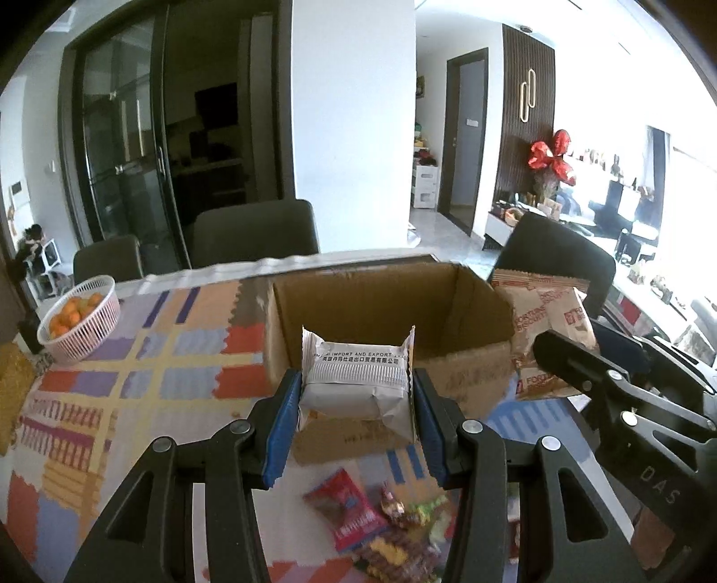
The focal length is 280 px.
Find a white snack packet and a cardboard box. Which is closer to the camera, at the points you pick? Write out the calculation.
White snack packet: at (357, 381), depth ≈ 10.4 cm
Cardboard box: at (461, 320), depth ≈ 33.9 cm
Comparison: 10.4 < 33.9
Closer: white snack packet
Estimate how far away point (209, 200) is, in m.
2.860
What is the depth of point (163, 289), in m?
0.548
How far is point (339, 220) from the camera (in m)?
1.390
